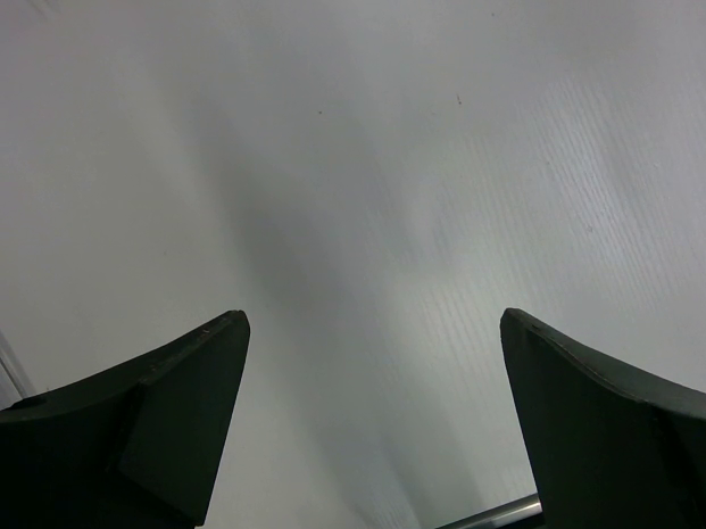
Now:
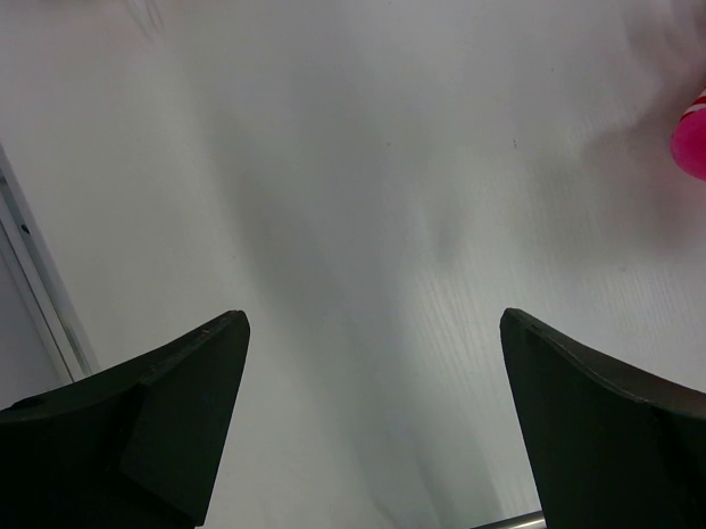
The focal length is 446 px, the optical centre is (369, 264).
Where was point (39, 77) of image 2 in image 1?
out of view
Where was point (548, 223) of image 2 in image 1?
[502, 186]
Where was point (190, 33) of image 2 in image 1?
[85, 6]
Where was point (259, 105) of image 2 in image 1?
[172, 82]
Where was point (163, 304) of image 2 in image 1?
[92, 312]
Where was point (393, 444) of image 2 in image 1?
[359, 441]
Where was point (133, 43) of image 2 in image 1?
[21, 22]
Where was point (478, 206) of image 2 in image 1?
[423, 174]
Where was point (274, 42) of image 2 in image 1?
[180, 9]
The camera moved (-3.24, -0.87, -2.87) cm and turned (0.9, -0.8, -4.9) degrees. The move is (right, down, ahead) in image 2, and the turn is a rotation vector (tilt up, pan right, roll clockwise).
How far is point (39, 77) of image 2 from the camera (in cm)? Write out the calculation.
Same point in image 1: out of view, so can't triangulate
Estimated depth ≈ 31.2 cm
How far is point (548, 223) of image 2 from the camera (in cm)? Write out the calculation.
Same point in image 1: (502, 186)
Lens distortion: small
With the camera's turn undone = (502, 186) rotated by (-0.9, 0.8, 4.9) degrees = (514, 205)
Shift in x = 514 - 548 = -34 px
Pixels from centre = 514 - 369 = 145 px
Depth = (focal length · move right - pixels from centre · move ahead) / shift = (446 · (-3.24) - 145 · (-2.87)) / (-34) = (-1445.04 - (-416.15)) / (-34) = -1028.89 / (-34) = 30.3 cm
